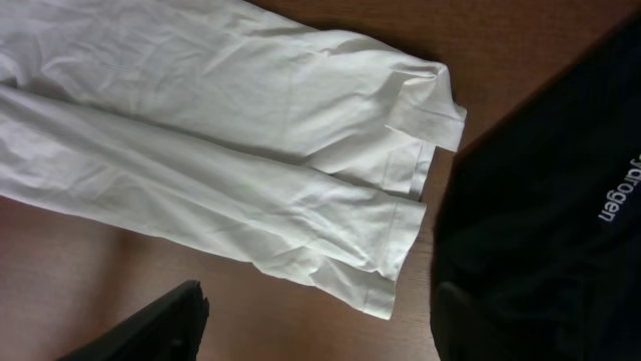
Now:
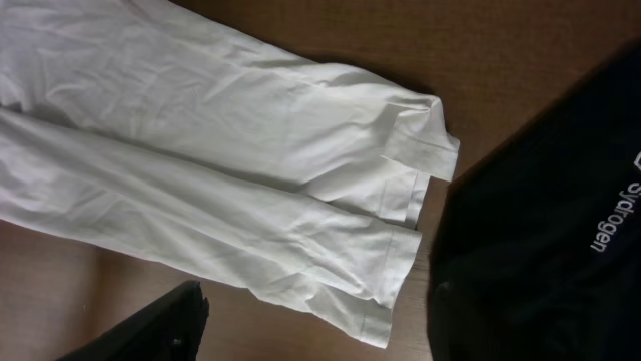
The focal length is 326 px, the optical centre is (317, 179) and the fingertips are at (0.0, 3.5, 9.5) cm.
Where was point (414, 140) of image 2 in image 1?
[419, 109]
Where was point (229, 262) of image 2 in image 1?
[232, 236]
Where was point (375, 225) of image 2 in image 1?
[379, 197]
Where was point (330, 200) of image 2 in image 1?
[333, 172]
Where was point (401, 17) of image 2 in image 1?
out of view
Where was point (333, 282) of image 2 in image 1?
[336, 255]
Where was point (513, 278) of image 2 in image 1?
[518, 249]
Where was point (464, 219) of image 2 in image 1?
[469, 190]
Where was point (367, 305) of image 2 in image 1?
[370, 277]
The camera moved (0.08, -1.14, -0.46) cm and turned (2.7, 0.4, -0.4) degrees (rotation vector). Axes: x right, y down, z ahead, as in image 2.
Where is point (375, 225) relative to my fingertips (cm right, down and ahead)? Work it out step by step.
In image 1: (379, 197)
Lens distortion: small
Corrected for the turn = (379, 197) rotated by (-2.7, -0.4, 0.4) degrees = (377, 213)
Disparity in y = 213 - 225 = -12 px
Pixels from centre = 213 - 179 = 34 px
Depth = (focal length * move down - pixels from centre * move ahead) / disparity = (326 * (-1.14) - 34 * (-0.46)) / (-12) = (-371.64 - (-15.64)) / (-12) = -356 / (-12) = 29.7 cm
Right of the camera = (x - centre x) * depth / focal length = (375 - 317) * 29.7 / 326 = 5.3 cm
Down from the camera = (y - centre y) * depth / focal length = (225 - 179) * 29.7 / 326 = 4.2 cm
From the fingertips = (right, down, depth) - fingertips = (5.3, 4.2, 29.7) - (0.0, 3.5, 9.5) = (5.3, 0.7, 20.2) cm
Between the fingers? no
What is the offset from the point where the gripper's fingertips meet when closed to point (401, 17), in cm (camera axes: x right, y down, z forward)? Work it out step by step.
In image 1: out of view, so can't triangulate
Estimated depth ~ 28.0 cm
Right of the camera = (x - centre x) * depth / focal length = (401 - 317) * 28.0 / 326 = 7.2 cm
Down from the camera = (y - centre y) * depth / focal length = (17 - 179) * 28.0 / 326 = -13.9 cm
From the fingertips = (right, down, depth) - fingertips = (7.2, -13.9, 28.0) - (0.0, 3.5, 9.5) = (7.2, -17.4, 18.5) cm
Between the fingers? no
